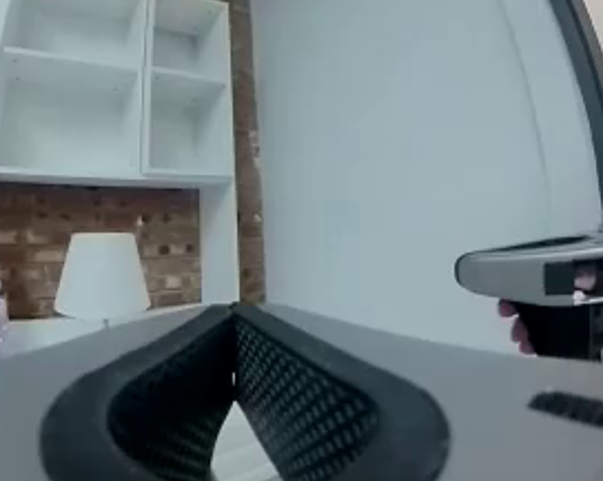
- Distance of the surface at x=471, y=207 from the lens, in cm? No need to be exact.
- 81 centimeters.
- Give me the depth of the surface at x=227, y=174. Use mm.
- 973 millimeters.
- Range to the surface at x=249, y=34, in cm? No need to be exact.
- 135 centimeters.
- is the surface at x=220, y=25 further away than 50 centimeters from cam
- Yes.
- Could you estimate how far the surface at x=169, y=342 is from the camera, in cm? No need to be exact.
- 9 centimeters.
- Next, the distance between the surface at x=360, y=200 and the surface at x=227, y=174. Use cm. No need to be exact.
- 42 centimeters.
